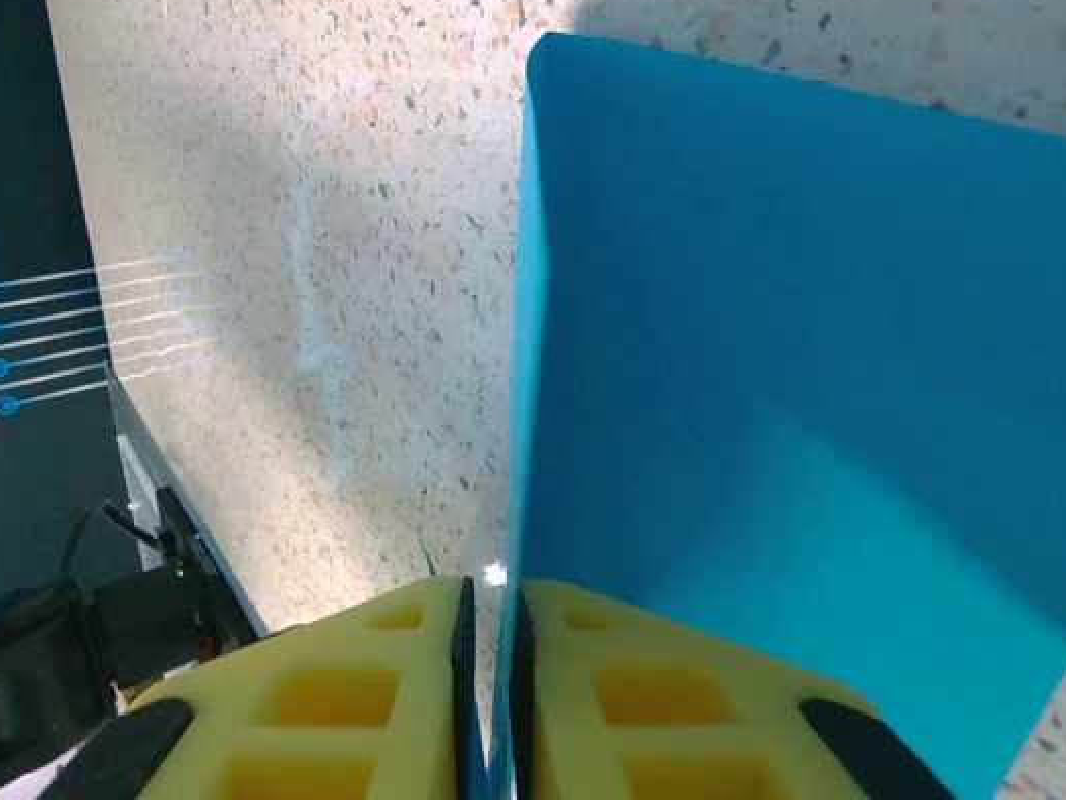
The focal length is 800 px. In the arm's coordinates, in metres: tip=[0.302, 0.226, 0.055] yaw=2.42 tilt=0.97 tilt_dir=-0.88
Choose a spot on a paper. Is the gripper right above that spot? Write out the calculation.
Paper: at (802, 432)
Going straight down, the gripper lands at: (743, 495)
Gap right in the image ≈ 0.008 m
Gap up in the image ≈ 0.014 m
Image right, in the arm's axes = (cos(yaw), sin(yaw)) = (cos(2.42), sin(2.42)) = (-0.751, 0.661)
Image up, in the arm's axes = (-sin(yaw), cos(yaw)) = (-0.661, -0.751)
Move = gap right × image right + gap up × image up = 0.008 × (-0.751, 0.661) + 0.014 × (-0.661, -0.751) = (-0.015, -0.005) m
Target = tip + move = (0.302, 0.226) + (-0.015, -0.005) = (0.287, 0.221) m
Length of the move = √((-0.015)² + (-0.005)²) = 0.016 m
Lined up (within 0.02 m)? 0.016 < 0.02, so yes
